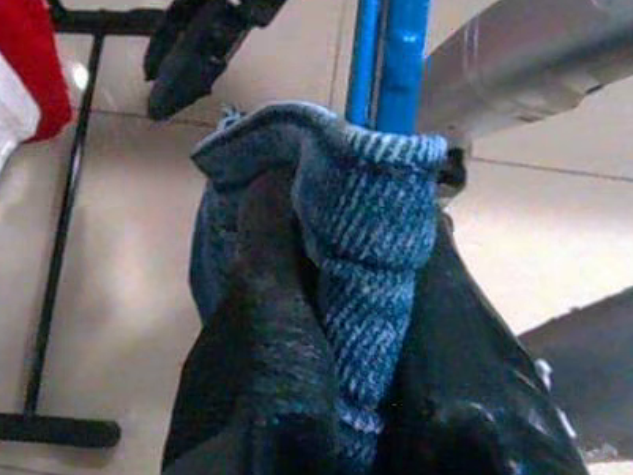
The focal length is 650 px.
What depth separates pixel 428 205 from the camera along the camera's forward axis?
62 millimetres

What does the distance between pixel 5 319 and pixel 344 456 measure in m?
0.998

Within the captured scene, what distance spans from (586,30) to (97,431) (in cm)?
78.1

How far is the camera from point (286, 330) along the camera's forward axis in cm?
6.2

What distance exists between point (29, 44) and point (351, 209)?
75.3cm

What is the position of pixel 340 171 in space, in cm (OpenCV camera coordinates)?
(0.2, -0.6, 6.1)

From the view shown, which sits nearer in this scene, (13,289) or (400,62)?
(400,62)

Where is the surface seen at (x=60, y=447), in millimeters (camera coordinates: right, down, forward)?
(-362, 296, 902)

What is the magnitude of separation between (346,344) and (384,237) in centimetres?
1.1

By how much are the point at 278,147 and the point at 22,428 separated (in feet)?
2.974

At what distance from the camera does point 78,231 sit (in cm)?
97.3

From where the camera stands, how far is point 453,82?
506mm

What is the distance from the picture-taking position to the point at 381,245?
0.062 metres

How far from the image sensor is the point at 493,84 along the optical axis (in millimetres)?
469

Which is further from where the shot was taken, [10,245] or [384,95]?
[10,245]

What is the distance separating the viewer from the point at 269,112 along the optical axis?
10.1cm

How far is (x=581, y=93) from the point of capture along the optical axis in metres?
0.437

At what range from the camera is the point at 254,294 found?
0.065 m

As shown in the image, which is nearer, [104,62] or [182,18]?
[182,18]

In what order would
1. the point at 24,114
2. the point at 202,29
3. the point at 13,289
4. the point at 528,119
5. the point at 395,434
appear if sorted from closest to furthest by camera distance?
the point at 395,434 → the point at 202,29 → the point at 528,119 → the point at 24,114 → the point at 13,289

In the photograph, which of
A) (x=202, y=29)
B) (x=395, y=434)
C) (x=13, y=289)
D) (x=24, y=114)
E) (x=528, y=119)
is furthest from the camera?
(x=13, y=289)

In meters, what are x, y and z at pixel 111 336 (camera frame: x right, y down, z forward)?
(-0.304, 0.146, 0.937)

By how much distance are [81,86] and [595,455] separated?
0.918 metres
